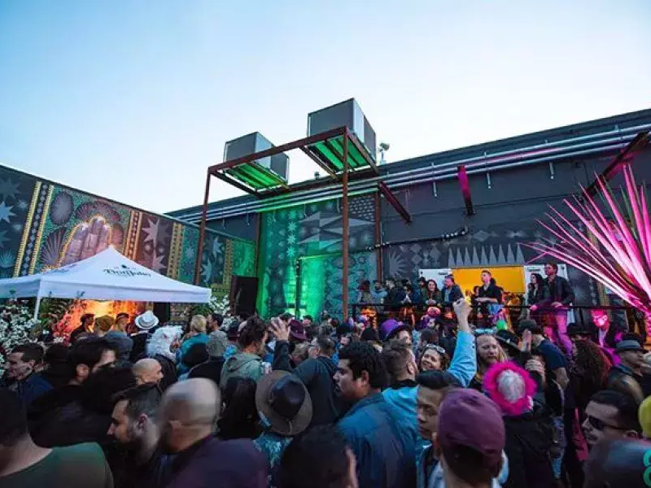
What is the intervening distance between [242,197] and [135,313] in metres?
7.62

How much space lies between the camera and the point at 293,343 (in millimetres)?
4677

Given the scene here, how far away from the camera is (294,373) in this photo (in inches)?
100

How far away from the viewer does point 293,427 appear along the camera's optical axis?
6.84ft

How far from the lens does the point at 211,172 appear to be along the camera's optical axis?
12025mm

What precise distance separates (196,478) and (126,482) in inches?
34.5

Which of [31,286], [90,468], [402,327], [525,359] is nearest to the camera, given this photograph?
[90,468]

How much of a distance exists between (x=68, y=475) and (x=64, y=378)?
1.49 metres

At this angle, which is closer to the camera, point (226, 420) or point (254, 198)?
point (226, 420)

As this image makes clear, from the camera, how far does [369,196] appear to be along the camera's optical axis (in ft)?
44.1

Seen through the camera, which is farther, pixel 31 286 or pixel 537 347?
pixel 31 286

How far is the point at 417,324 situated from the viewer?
7.83 metres

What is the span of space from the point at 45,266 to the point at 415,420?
10.6 metres

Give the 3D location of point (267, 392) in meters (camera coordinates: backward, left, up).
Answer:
(-2.16, 0.40, -1.00)

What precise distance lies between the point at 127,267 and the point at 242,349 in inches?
234

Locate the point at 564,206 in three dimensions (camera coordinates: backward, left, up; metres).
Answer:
(-10.34, -7.44, 1.16)

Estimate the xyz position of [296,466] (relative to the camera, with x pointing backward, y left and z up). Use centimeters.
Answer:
(-109, 10, -76)

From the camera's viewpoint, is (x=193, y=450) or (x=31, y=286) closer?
(x=193, y=450)

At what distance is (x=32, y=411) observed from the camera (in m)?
1.94

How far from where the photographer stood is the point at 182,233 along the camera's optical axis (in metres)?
12.8

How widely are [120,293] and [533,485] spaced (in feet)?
23.9

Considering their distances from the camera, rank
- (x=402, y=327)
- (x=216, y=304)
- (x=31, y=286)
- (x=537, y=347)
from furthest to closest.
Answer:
1. (x=216, y=304)
2. (x=31, y=286)
3. (x=402, y=327)
4. (x=537, y=347)

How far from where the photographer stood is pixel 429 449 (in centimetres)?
165
